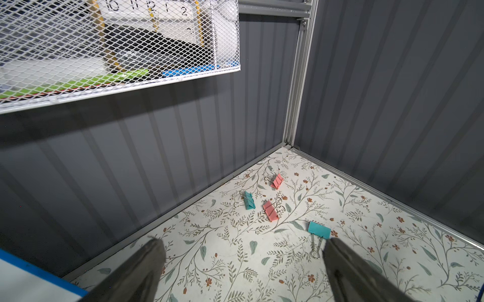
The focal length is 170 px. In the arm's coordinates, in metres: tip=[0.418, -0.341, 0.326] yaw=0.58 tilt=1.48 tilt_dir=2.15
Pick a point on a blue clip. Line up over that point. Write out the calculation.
Blue clip: at (316, 229)
Going straight down, the gripper lands: below the picture
Error right in the picture ~ 0.175 m
Error up in the picture ~ 0.213 m
Picture right, in the arm's axes = (cos(yaw), sin(yaw)) = (cos(0.58), sin(0.58)) = (0.836, 0.548)
Picture up, in the arm's axes = (-sin(yaw), cos(yaw)) = (-0.548, 0.836)
Move = error right * picture right + error up * picture up = 0.175 * (0.836, 0.548) + 0.213 * (-0.548, 0.836) = (0.030, 0.274) m
Goal = tip + move = (0.418, -0.341) + (0.030, 0.274) = (0.448, -0.067) m
Distance to move = sqrt(0.030**2 + 0.274**2) = 0.276 m
Lined up before moving (within 0.02 m)? 0.276 >= 0.02, so no
